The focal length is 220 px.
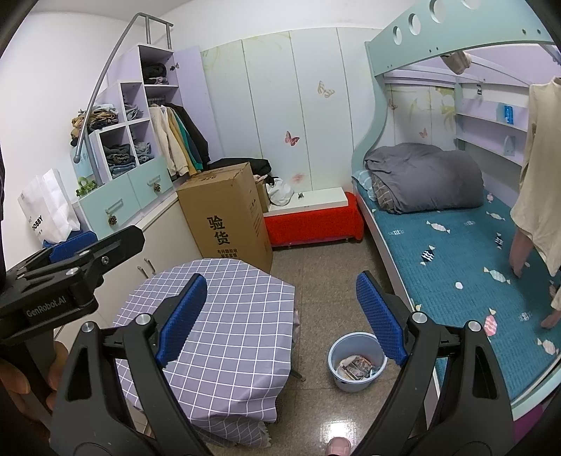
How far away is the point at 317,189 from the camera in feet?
6.381

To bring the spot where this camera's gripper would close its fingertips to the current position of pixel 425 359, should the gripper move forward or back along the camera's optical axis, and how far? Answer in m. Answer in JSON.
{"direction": "back", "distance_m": 0.079}

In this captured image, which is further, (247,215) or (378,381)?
(247,215)

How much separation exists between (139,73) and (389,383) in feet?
7.746

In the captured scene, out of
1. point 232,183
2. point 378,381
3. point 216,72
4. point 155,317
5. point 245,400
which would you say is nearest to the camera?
point 155,317

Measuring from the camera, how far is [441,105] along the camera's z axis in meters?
1.383

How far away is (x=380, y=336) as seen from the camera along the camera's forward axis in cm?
8.2

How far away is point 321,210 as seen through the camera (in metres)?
1.652

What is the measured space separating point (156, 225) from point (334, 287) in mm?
1204

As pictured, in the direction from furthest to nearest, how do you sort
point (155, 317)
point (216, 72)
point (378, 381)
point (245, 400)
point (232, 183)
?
1. point (216, 72)
2. point (232, 183)
3. point (378, 381)
4. point (245, 400)
5. point (155, 317)

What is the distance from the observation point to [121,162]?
3.101 ft

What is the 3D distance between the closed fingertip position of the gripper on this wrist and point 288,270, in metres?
1.570

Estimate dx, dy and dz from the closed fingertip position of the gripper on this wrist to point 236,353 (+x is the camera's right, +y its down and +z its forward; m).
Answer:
(-0.102, 0.263, 0.270)

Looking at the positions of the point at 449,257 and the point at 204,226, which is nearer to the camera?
the point at 449,257

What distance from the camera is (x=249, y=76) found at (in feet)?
4.965

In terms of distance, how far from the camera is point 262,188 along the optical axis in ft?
5.487

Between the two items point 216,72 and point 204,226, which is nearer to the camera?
point 204,226

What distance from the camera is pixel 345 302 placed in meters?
1.260

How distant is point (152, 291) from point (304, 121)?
5.304 feet

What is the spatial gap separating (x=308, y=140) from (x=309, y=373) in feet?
5.515

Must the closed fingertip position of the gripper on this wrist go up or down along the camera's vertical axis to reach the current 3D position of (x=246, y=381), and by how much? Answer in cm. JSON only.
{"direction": "down", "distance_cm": 29.0}

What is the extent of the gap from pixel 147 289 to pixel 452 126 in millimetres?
2511

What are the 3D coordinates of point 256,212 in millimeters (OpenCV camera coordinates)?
(-181, -28, 1494)

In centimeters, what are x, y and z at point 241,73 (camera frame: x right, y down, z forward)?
(-34.2, -119.6, 150.6)

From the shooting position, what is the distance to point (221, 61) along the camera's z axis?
145.3cm

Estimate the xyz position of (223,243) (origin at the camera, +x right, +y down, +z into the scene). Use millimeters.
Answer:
(-404, 184, 1437)

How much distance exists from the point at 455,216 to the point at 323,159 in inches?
46.28
